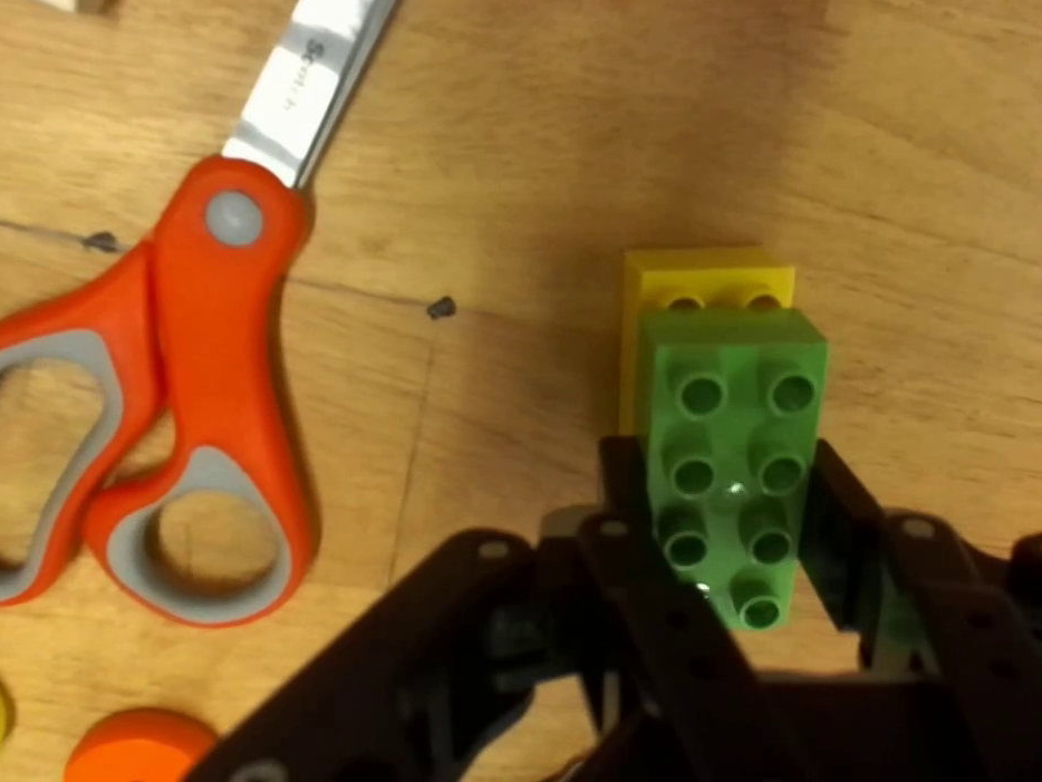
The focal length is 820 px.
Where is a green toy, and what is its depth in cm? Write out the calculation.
Location: (727, 424)
Endpoints: (647, 462), (808, 471)
Span in the image = √((808 - 647)² + (471 - 462)²) = 161 px
Real span ≈ 3.0 cm
Distance from the camera = focal length · real span / span in the image = 820 · 3.0 / 161 = 15.3 cm
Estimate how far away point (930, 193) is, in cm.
18.3
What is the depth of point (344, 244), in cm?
17.2
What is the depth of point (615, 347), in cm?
18.9
